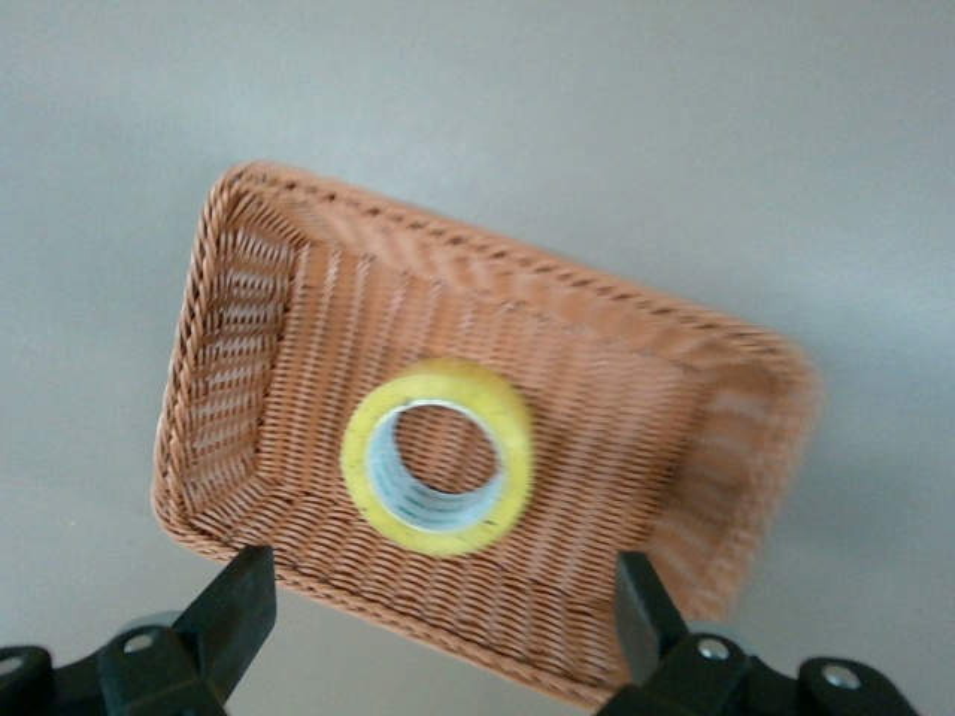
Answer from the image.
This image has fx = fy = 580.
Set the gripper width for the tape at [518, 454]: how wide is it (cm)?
11.3 cm.

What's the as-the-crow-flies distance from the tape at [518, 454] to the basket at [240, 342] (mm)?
189 mm.

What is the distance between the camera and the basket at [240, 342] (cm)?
36.5 cm.

